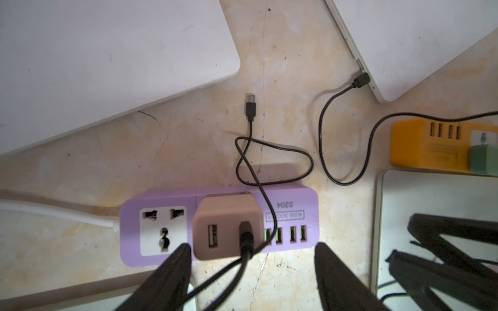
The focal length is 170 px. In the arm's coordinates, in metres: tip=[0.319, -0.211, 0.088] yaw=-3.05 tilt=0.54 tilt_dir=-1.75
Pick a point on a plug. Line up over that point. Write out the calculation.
Plug: at (227, 219)
Going straight down, the gripper lands at: (250, 252)
Offset right in the image ≈ -0.012 m
Offset up in the image ≈ 0.017 m
Image right, in the arm's axes = (cos(yaw), sin(yaw)) = (cos(-3.05), sin(-3.05)) = (-0.996, -0.091)
Image up, in the arm's axes = (-sin(yaw), cos(yaw)) = (0.091, -0.996)
Move = offset right × image right + offset up × image up = -0.012 × (-0.996, -0.091) + 0.017 × (0.091, -0.996) = (0.013, -0.016) m
Goal = tip + move = (0.319, -0.211) + (0.013, -0.016) = (0.332, -0.227) m
Distance to move = √(0.013² + (-0.016)²) = 0.021 m
Lined up before moving (within 0.02 m)? 0.021 ≥ 0.02, so no
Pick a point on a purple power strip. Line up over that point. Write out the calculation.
Purple power strip: at (293, 199)
Going straight down, the gripper lands at: (250, 252)
Offset right in the image ≈ 0.044 m
Offset up in the image ≈ 0.017 m
Image right, in the arm's axes = (cos(yaw), sin(yaw)) = (cos(-3.05), sin(-3.05)) = (-0.996, -0.091)
Image up, in the arm's axes = (-sin(yaw), cos(yaw)) = (0.091, -0.996)
Move = offset right × image right + offset up × image up = 0.044 × (-0.996, -0.091) + 0.017 × (0.091, -0.996) = (-0.042, -0.021) m
Goal = tip + move = (0.319, -0.211) + (-0.042, -0.021) = (0.277, -0.232) m
Distance to move = √((-0.042)² + (-0.021)²) = 0.047 m
Lined up before moving (within 0.02 m)? 0.047 ≥ 0.02, so no
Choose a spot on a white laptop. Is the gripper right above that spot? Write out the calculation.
White laptop: at (96, 59)
Going straight down, the gripper lands at: (250, 252)
Offset right in the image ≈ -0.115 m
Offset up in the image ≈ 0.123 m
Image right, in the arm's axes = (cos(yaw), sin(yaw)) = (cos(-3.05), sin(-3.05)) = (-0.996, -0.091)
Image up, in the arm's axes = (-sin(yaw), cos(yaw)) = (0.091, -0.996)
Move = offset right × image right + offset up × image up = -0.115 × (-0.996, -0.091) + 0.123 × (0.091, -0.996) = (0.126, -0.112) m
Goal = tip + move = (0.319, -0.211) + (0.126, -0.112) = (0.445, -0.323) m
Distance to move = √(0.126² + (-0.112)²) = 0.169 m
Lined up (within 0.02 m)? 0.169 ≥ 0.02, so no
